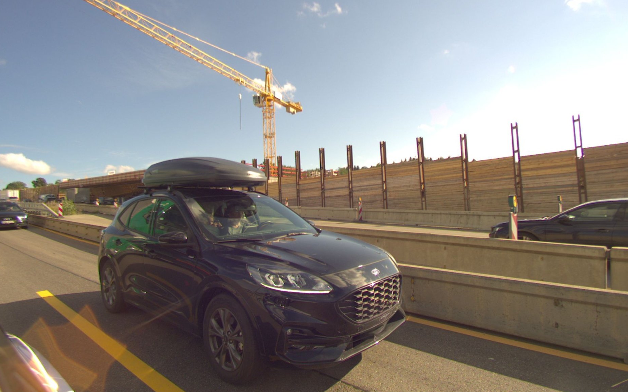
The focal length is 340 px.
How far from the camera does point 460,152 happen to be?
2356cm

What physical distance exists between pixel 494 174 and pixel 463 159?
2153 millimetres

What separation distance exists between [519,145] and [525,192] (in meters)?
2.93

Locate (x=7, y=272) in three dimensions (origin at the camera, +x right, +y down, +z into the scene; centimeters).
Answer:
(-677, 164, 732)

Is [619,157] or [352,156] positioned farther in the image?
[352,156]

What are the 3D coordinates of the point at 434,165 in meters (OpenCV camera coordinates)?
(8.73, -2.13, 24.67)

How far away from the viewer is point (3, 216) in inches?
686

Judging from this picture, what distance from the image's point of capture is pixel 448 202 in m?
24.0

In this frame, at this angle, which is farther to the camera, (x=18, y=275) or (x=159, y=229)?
(x=18, y=275)

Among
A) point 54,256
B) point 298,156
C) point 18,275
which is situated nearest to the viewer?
point 18,275

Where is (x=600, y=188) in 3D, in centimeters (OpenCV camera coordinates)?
(1579, -41, 1895)

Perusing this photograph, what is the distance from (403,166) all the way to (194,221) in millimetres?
22627

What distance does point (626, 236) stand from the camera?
6511mm

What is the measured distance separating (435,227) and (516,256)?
12.8 metres

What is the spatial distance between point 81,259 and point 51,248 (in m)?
3.32

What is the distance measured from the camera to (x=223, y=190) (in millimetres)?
5099

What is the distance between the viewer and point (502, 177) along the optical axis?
71.9 feet

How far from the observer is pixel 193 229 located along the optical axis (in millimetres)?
4909

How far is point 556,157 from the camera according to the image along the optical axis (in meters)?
20.2

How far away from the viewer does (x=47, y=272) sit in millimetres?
7236

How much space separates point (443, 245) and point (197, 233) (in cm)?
425

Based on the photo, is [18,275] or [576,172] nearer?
[18,275]

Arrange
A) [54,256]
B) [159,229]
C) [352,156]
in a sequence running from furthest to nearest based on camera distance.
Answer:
[352,156] → [54,256] → [159,229]
